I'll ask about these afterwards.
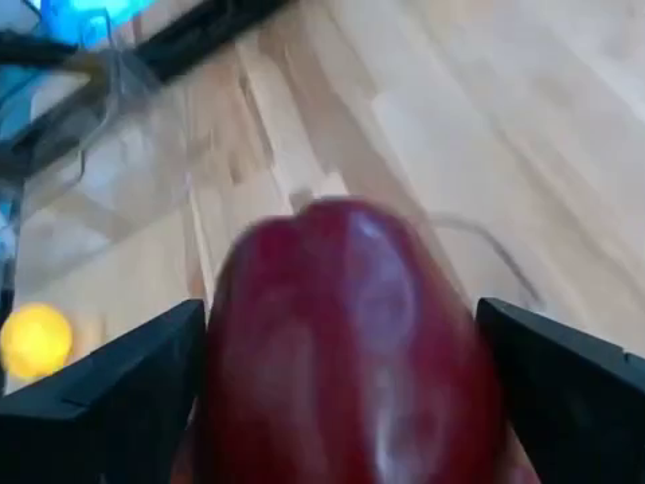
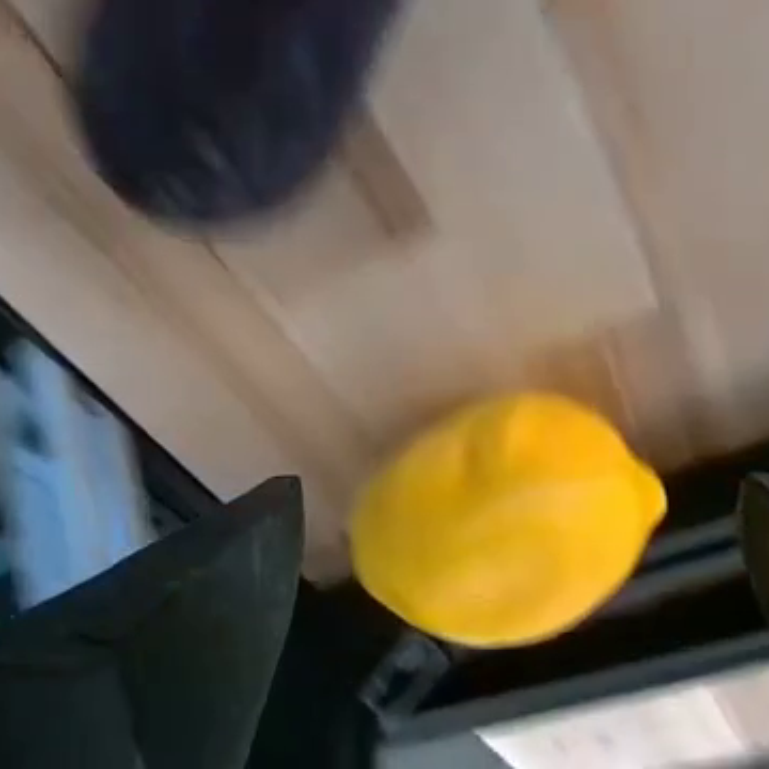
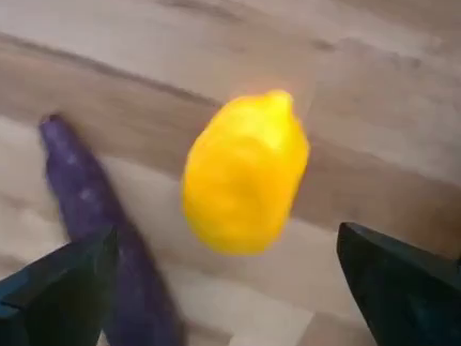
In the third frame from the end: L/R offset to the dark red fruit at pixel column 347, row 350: left 0.3 cm
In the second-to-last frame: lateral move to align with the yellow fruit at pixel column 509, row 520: left 0.2 cm
